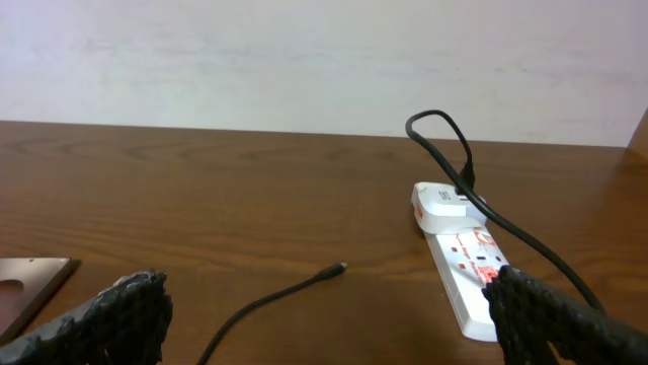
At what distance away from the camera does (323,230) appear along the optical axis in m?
0.371

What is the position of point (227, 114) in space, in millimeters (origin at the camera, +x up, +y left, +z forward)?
(122, 171, 599)

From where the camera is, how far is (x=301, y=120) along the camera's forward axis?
599 millimetres

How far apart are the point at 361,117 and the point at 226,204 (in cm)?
30.0

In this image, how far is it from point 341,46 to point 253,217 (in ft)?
1.050

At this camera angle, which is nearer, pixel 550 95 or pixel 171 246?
pixel 171 246

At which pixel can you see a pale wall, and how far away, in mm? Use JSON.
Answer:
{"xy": [305, 61], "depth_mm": 547}

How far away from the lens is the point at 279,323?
26.9 centimetres

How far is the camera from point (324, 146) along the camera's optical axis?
562 mm

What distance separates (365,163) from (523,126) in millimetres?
321

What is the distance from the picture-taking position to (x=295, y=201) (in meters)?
0.420

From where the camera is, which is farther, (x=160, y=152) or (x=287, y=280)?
(x=160, y=152)

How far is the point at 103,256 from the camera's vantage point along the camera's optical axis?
330mm

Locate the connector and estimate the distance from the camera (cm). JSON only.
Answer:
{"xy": [334, 271], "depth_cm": 31.4}

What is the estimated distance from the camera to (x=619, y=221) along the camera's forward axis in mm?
397

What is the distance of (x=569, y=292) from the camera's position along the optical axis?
30.0 centimetres

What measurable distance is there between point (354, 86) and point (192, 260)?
0.386 meters

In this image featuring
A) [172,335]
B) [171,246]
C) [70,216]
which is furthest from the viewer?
[70,216]

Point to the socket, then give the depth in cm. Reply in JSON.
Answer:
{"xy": [466, 258], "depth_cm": 30.1}

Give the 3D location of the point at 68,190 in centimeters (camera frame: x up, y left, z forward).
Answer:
(-1.2, 33.6, 43.2)
